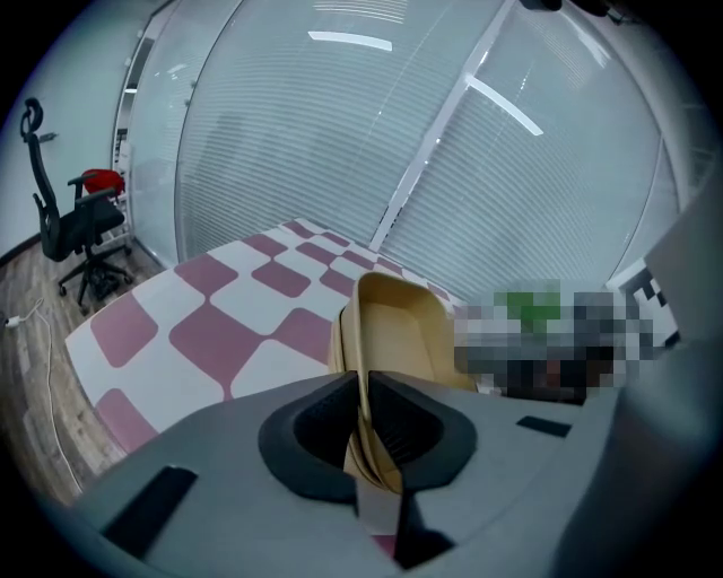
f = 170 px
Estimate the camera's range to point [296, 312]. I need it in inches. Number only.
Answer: 8.4
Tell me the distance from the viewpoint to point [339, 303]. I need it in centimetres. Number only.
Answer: 26.7
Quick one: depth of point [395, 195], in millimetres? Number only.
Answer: 450
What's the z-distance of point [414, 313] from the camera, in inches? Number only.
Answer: 7.1
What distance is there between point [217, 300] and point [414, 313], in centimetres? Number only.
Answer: 23.0
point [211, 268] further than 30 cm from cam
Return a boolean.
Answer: false
